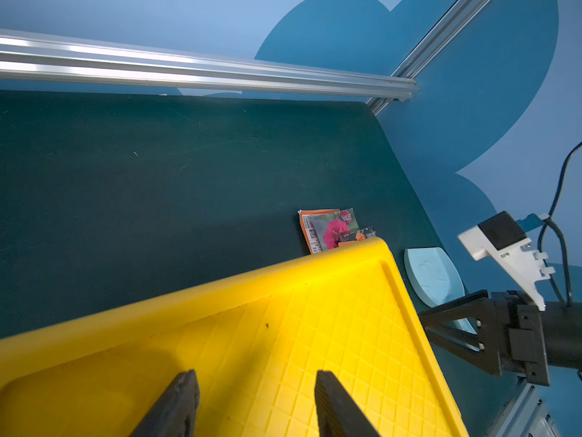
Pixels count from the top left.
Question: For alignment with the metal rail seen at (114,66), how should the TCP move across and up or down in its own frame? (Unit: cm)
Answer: Move 18.4 centimetres left and 12.1 centimetres up.

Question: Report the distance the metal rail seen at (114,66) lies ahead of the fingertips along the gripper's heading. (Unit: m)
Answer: 0.306 metres in the pointing direction.

